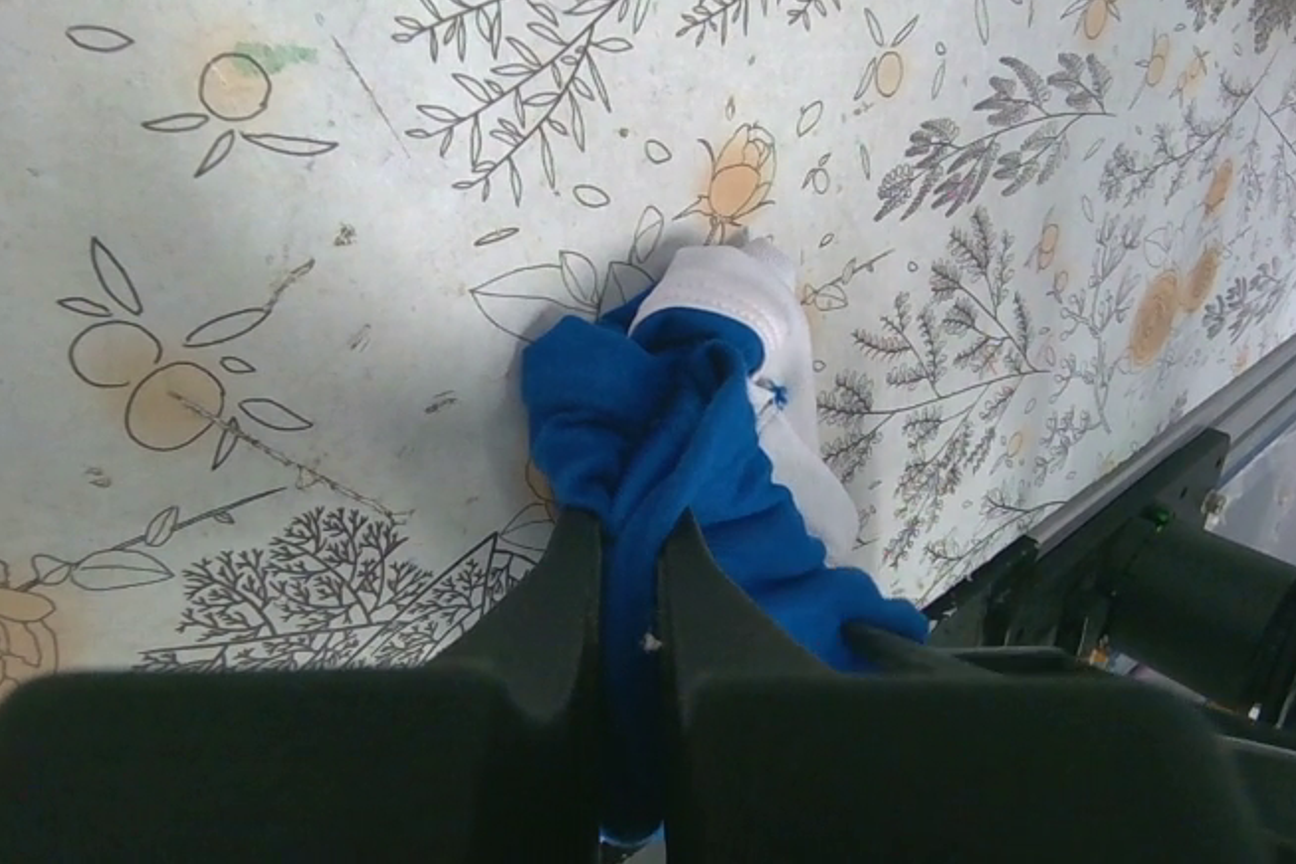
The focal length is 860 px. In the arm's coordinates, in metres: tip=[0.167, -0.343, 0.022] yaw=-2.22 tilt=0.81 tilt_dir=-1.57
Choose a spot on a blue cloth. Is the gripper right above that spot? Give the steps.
Blue cloth: at (643, 421)
Where the gripper would land: (578, 471)
Offset right in the picture ≈ -0.001 m
Offset up in the picture ≈ 0.018 m
Picture right, in the arm's axes = (cos(yaw), sin(yaw)) = (cos(-2.22), sin(-2.22)) = (-0.605, -0.797)
Picture up, in the arm's axes = (-sin(yaw), cos(yaw)) = (0.797, -0.605)
Move = offset right × picture right + offset up × picture up = -0.001 × (-0.605, -0.797) + 0.018 × (0.797, -0.605) = (0.015, -0.010) m
Goal = tip + move = (0.167, -0.343) + (0.015, -0.010) = (0.182, -0.353) m
Distance to move = √(0.015² + (-0.010)²) = 0.018 m
Lined up (within 0.02 m)? 0.018 < 0.02, so yes
